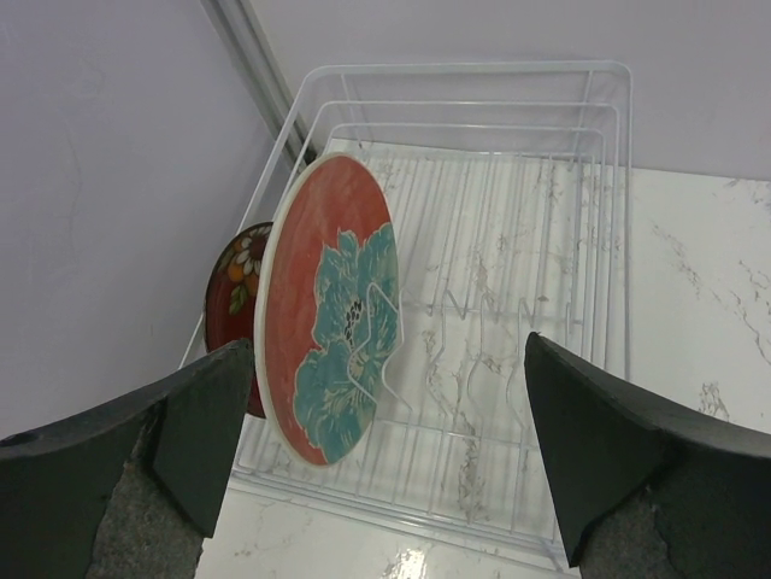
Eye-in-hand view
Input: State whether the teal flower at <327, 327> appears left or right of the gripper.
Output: left
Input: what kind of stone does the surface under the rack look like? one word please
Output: marble
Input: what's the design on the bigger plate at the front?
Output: it has a large teal flower on a red-orange background.
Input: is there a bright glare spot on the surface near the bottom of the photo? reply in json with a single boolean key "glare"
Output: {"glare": true}
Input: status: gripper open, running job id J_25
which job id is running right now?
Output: the job id running is J_25.
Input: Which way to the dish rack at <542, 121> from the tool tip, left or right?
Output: right
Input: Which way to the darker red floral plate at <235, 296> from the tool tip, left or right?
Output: left
